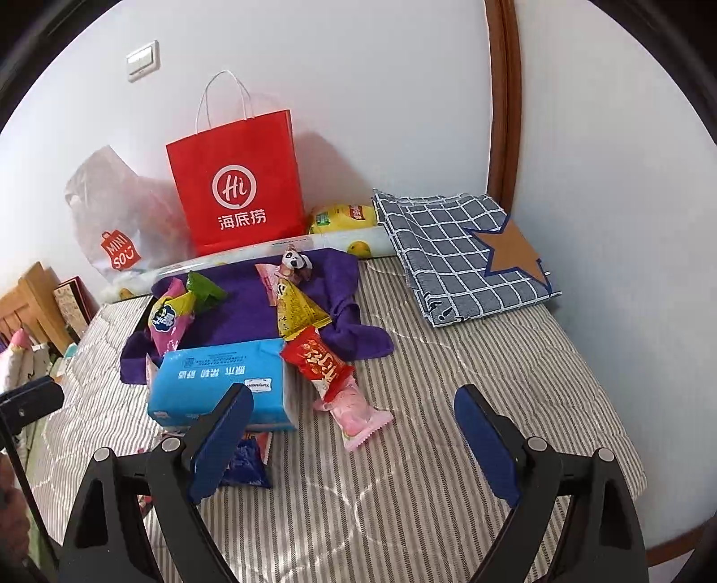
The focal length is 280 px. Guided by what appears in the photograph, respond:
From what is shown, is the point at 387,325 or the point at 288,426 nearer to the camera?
the point at 288,426

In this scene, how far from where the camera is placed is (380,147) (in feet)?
1.698

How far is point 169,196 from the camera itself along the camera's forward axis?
493 mm

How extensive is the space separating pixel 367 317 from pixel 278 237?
241 mm

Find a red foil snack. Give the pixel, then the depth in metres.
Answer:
[321,361], 0.273 metres

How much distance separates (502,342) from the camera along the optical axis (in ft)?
1.080

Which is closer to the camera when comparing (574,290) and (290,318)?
(290,318)

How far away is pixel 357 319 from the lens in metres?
0.350

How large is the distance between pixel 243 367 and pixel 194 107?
54.7cm

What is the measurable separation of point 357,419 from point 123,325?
47.8 centimetres

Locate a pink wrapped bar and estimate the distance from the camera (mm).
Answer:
(356, 415), 245 mm

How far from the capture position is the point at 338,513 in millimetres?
193

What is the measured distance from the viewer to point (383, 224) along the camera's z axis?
51.2 cm

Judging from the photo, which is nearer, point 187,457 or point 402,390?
point 187,457

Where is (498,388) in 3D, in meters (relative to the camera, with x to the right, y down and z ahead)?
(0.166, 0.089, 0.279)

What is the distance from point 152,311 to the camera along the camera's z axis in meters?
0.306

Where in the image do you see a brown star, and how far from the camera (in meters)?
[514,250], 0.426 meters

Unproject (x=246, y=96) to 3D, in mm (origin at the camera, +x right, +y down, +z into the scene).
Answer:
(-217, -433, 398)

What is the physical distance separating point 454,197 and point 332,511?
0.582m

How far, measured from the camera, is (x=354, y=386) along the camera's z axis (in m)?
0.279
